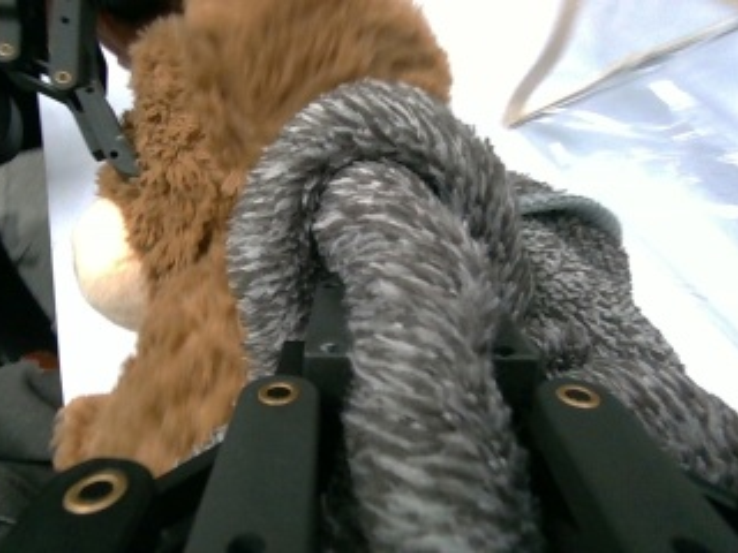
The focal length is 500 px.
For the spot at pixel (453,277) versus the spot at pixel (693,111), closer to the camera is the spot at pixel (453,277).
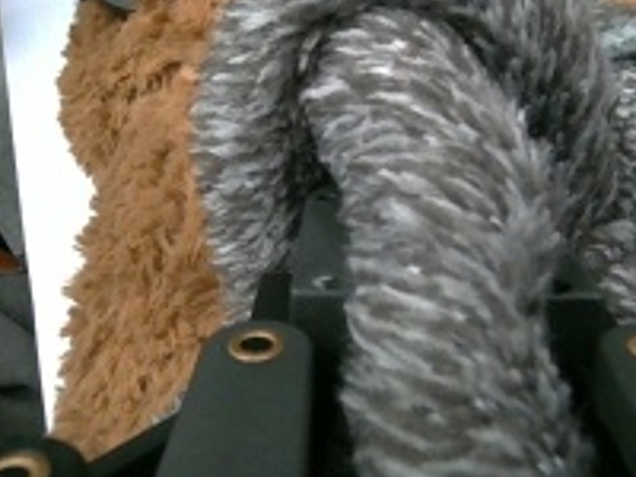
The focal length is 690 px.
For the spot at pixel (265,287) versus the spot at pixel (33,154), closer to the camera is the spot at pixel (265,287).
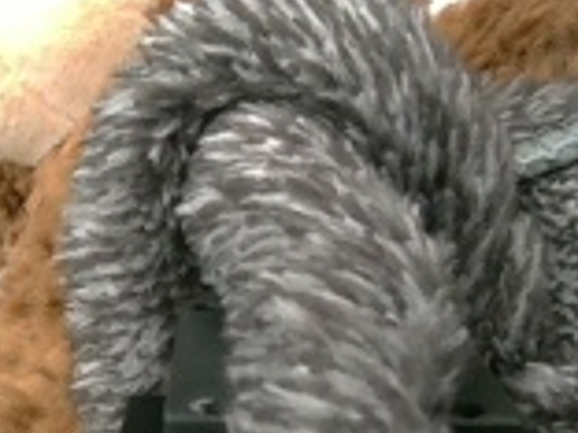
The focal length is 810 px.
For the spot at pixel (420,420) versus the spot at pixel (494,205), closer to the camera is the spot at pixel (420,420).
